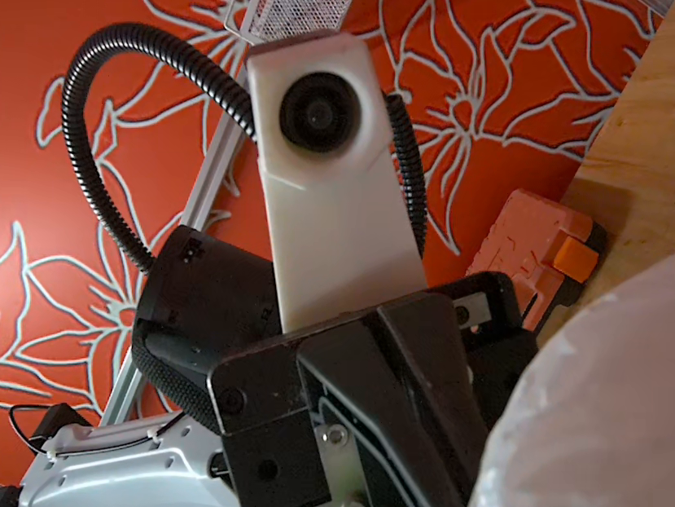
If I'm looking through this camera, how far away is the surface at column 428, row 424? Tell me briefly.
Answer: Close to 12.6 centimetres.
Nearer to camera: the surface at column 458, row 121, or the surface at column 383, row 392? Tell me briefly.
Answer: Should be the surface at column 383, row 392.
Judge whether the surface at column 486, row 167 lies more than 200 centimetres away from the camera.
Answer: No
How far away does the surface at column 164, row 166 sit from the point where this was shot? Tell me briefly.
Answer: The surface at column 164, row 166 sits about 74.1 centimetres away.
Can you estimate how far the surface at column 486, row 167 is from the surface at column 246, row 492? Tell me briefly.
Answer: ~66.6 centimetres
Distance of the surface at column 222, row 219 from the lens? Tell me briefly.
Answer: Approximately 76.2 centimetres.
